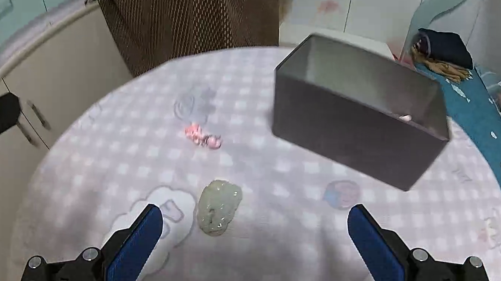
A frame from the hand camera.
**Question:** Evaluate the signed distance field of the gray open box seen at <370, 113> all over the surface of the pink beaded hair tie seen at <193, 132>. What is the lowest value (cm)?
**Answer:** 4.8

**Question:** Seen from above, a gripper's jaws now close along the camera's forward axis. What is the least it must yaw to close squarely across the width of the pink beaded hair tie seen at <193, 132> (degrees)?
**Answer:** 36

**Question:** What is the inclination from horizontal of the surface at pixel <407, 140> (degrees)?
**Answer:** 90

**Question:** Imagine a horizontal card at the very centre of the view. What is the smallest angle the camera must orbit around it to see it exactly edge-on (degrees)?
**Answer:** 49

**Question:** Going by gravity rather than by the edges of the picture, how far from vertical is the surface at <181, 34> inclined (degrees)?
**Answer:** 6

